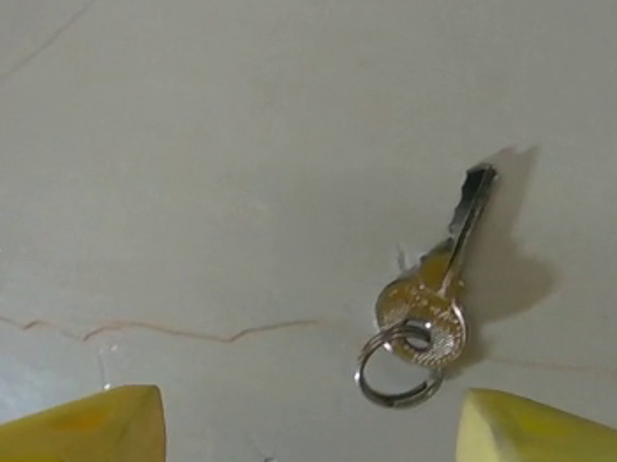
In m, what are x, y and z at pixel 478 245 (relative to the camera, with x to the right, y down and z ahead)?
(0.026, 0.002, 0.107)

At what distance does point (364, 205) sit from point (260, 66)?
0.089ft

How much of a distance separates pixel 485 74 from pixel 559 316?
0.039m

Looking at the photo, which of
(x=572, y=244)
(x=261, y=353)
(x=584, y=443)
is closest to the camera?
(x=584, y=443)

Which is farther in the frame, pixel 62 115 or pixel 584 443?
pixel 62 115

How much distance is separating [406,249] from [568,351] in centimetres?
2.9

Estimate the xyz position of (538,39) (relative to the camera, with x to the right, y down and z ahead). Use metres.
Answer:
(0.032, -0.026, 0.093)

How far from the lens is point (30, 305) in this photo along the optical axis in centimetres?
13.7

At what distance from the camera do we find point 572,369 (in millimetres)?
110

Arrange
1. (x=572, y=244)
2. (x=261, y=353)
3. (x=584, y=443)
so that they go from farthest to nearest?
(x=261, y=353), (x=572, y=244), (x=584, y=443)

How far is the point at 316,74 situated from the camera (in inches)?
4.10

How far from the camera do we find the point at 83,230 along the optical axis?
0.418ft

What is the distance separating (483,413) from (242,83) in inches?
2.35

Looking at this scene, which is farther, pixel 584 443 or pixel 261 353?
pixel 261 353

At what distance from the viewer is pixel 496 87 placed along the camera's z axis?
0.097 meters

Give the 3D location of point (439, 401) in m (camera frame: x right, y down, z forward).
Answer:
(0.022, 0.028, 0.119)

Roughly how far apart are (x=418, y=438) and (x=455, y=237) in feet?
0.127

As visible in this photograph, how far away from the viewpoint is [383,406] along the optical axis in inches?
4.79

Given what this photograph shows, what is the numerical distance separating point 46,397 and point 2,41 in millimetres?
73

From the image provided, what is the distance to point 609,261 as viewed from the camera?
0.102 metres

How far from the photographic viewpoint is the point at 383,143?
105mm

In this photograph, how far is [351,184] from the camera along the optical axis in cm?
10.9

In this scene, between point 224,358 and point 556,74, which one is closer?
point 556,74
